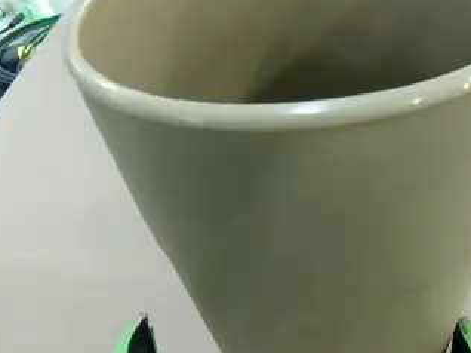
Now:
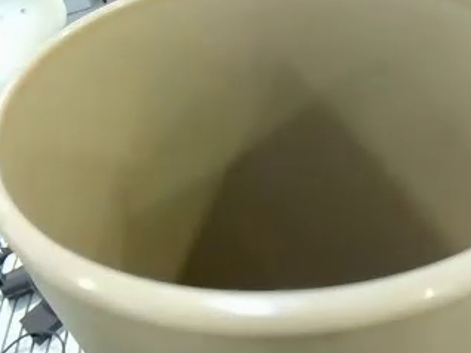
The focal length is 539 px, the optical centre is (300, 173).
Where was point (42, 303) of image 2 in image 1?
out of view
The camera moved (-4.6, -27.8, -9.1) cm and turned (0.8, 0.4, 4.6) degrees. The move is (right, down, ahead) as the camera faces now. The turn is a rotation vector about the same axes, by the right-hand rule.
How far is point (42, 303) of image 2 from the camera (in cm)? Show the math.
In image 1: out of view, so can't triangulate
Depth by eye ≈ 76.1 cm
